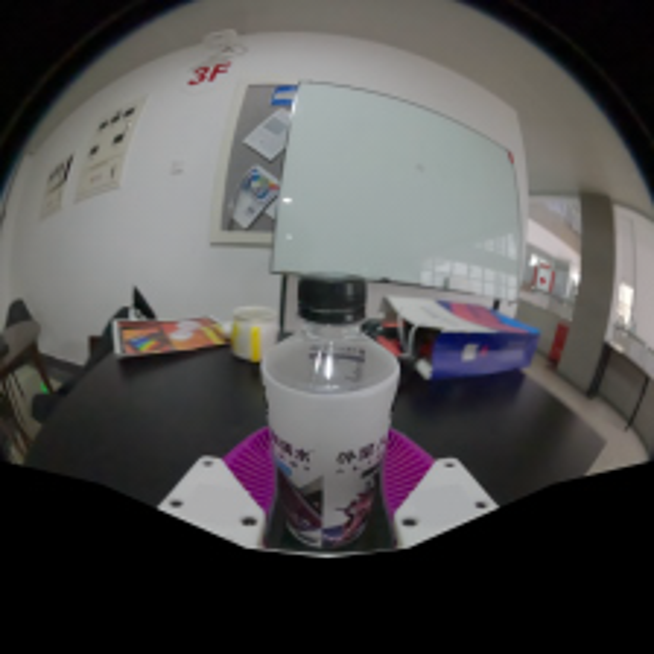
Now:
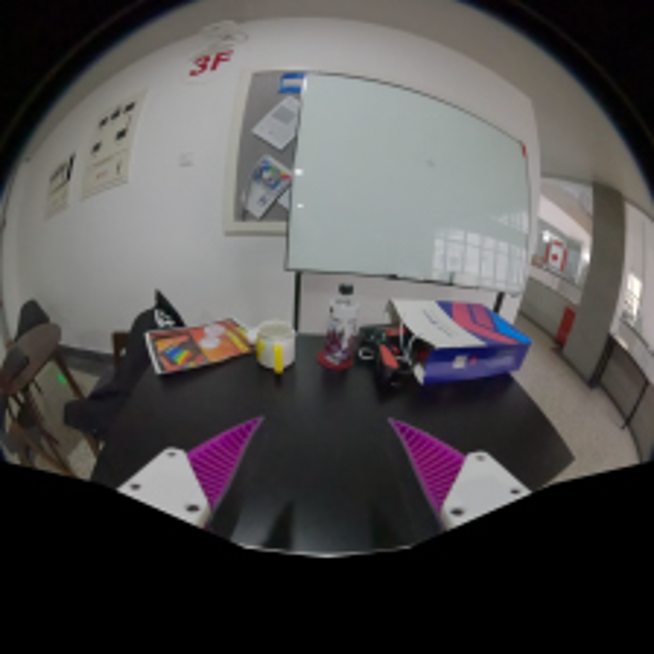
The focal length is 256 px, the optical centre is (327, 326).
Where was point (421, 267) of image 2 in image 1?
[412, 272]
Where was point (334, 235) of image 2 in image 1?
[322, 236]
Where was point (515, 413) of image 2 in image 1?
[536, 404]
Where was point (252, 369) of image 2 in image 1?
[225, 360]
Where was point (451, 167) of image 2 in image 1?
[440, 172]
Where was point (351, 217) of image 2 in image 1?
[341, 219]
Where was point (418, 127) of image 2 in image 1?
[407, 133]
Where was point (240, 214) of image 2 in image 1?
[227, 223]
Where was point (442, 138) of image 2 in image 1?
[431, 145]
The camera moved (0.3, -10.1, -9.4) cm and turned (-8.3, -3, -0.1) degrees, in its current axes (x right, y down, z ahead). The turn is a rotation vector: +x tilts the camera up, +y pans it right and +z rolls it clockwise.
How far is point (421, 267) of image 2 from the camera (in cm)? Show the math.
In image 1: (412, 272)
Lens distortion: too large to triangulate
Depth by eye ≈ 97.5 cm
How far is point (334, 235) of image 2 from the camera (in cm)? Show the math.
In image 1: (322, 236)
Lens distortion: small
Corrected for the turn = (322, 236) rotated by (8.3, 3, 0.1) degrees = (336, 192)
Shift in y = 192 - 235 = -43 px
Pixels from centre = 192 - 326 = -134 px
Depth = (focal length * move down - pixels from centre * move ahead) / shift = (256 * (-10.1) - (-134) * (-9.4)) / (-43) = (-2585.6 - 1259.6) / (-43) = -3845.2 / (-43) = 89.4 cm
